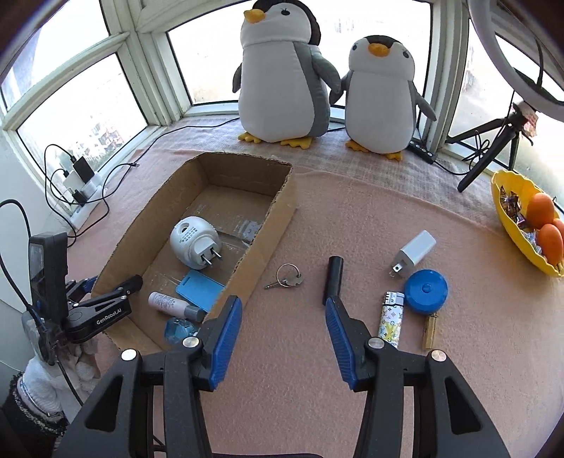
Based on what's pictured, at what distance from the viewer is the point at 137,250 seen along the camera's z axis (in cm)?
24.3

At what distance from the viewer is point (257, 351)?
0.647ft

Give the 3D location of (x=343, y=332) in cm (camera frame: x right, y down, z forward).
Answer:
(2.5, 3.6, 8.4)

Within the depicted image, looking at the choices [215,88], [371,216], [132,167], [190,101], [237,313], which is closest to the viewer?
[237,313]

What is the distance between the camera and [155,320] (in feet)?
0.723

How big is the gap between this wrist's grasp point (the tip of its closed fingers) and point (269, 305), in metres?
0.097

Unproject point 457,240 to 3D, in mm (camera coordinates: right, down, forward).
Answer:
(238, -7, 227)

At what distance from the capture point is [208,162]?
0.295m

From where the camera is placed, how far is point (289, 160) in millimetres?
346

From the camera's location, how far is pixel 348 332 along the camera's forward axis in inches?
3.28

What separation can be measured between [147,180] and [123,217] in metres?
0.099

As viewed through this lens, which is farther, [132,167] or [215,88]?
[215,88]

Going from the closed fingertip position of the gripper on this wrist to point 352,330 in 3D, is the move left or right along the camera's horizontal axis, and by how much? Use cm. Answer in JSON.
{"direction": "right", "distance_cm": 2.8}

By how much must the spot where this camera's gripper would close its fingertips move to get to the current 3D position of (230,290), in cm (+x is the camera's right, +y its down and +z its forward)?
(-4.5, 0.1, 4.4)

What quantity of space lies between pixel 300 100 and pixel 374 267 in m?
0.283

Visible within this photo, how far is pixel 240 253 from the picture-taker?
0.252 m

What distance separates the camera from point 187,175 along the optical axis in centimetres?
28.9

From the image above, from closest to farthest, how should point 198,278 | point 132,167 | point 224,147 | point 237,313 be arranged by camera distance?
point 237,313, point 198,278, point 224,147, point 132,167

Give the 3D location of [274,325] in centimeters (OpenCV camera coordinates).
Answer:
(-0.9, 8.1, 21.1)

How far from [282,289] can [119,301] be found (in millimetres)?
177

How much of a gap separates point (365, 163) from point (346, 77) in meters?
0.152

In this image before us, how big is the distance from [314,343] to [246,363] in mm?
71

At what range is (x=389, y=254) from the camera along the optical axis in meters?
0.234

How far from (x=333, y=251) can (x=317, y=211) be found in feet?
0.206

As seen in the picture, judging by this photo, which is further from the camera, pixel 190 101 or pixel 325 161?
pixel 190 101

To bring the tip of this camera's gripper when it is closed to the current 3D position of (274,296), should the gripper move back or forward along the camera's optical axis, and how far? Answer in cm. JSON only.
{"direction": "forward", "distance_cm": 9.7}

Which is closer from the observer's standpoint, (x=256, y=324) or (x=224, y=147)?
(x=256, y=324)
